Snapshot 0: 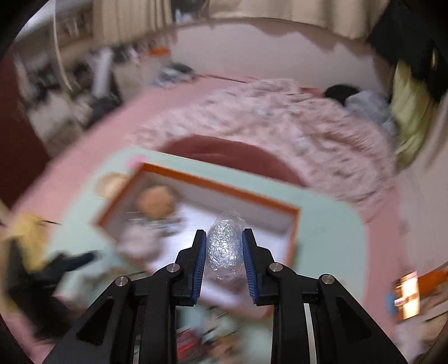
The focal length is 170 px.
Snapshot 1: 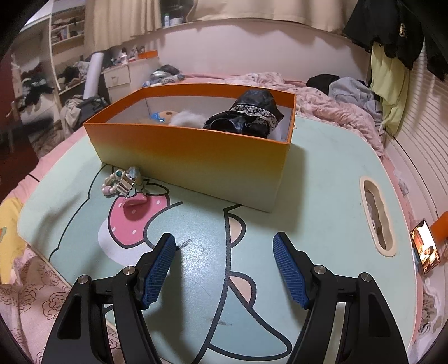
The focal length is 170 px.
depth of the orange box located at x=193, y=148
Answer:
About 0.125 m.
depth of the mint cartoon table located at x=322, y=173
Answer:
0.181 m.
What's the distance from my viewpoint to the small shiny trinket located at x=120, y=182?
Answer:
About 0.155 m.
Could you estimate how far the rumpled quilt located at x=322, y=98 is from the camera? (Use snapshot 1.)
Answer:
Around 0.823 m.
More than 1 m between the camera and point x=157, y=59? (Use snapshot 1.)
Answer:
Yes.
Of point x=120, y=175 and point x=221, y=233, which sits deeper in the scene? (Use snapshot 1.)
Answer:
Point x=120, y=175 sits farther back.
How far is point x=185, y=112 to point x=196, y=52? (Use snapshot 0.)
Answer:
My estimate is 0.947 m.
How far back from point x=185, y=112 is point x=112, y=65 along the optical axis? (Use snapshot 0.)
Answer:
Point x=112, y=65 sits 0.410 m further back.
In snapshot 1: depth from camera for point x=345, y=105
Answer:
Approximately 0.759 m.
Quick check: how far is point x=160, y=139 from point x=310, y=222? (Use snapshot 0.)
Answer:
Around 0.588 m.
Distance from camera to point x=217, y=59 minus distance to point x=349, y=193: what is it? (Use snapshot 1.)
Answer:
by 1.006 m
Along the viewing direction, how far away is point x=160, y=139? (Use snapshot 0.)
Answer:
The depth is 0.620 m.
